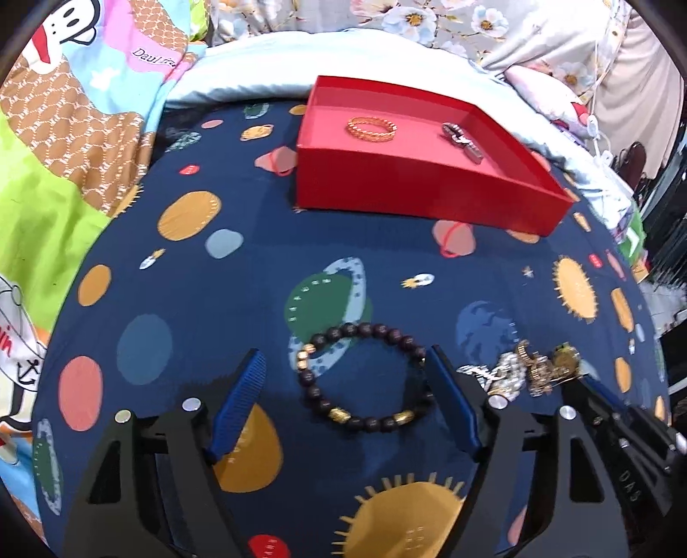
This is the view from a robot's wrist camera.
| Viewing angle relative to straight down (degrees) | 35 |
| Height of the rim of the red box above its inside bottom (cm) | 5.0 |
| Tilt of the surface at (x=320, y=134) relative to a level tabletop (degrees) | 2 |
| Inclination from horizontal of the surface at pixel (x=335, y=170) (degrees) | 87 |
